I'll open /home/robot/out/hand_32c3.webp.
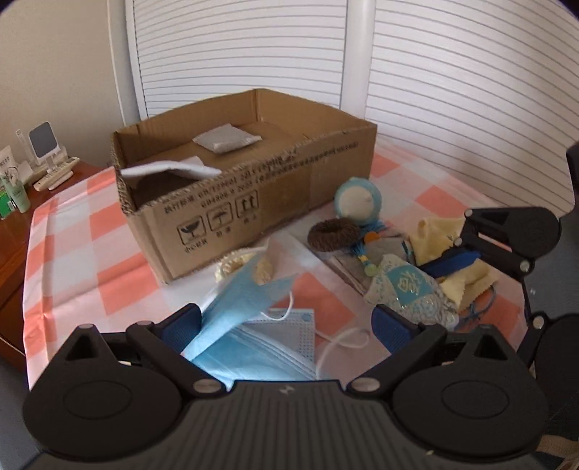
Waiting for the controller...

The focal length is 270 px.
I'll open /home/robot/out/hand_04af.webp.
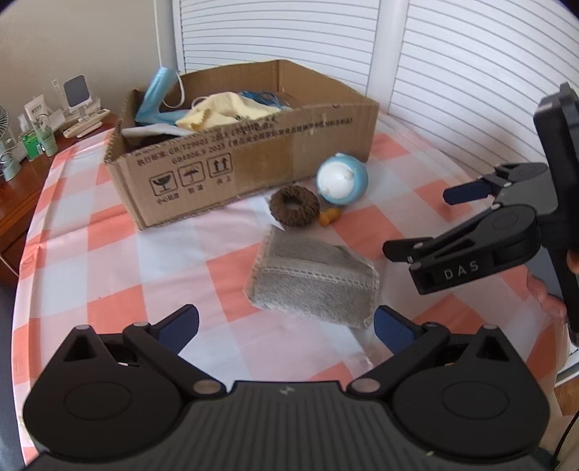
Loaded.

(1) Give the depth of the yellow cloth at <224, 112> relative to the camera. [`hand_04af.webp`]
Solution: Approximately 29.0 centimetres.
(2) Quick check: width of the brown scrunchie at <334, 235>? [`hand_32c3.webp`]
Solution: I'd say 4.7 centimetres.
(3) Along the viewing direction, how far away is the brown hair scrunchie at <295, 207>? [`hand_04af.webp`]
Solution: Its depth is about 22.9 centimetres.
